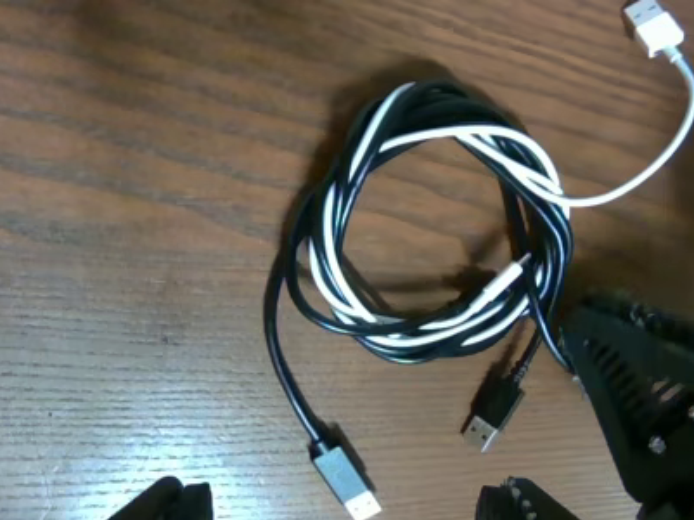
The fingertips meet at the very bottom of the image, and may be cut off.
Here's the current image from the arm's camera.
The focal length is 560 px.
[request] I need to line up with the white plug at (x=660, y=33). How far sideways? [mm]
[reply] 133 to the right
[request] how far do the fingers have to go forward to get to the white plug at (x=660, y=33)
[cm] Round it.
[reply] 19
